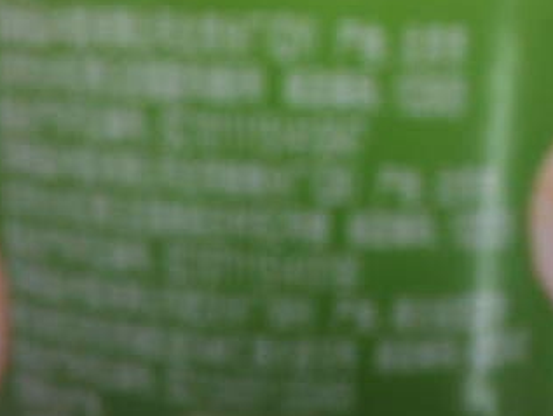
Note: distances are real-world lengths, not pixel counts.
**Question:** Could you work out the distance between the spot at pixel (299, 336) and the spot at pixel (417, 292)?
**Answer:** 0.9 cm

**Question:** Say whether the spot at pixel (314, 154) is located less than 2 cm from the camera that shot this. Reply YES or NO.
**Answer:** NO

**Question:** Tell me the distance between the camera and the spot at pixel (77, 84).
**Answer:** 5.6 cm

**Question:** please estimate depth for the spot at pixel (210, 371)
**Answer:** 5.6 cm

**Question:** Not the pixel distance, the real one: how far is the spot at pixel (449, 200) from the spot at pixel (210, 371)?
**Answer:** 2.0 cm

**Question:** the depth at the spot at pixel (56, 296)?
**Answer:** 5.9 cm

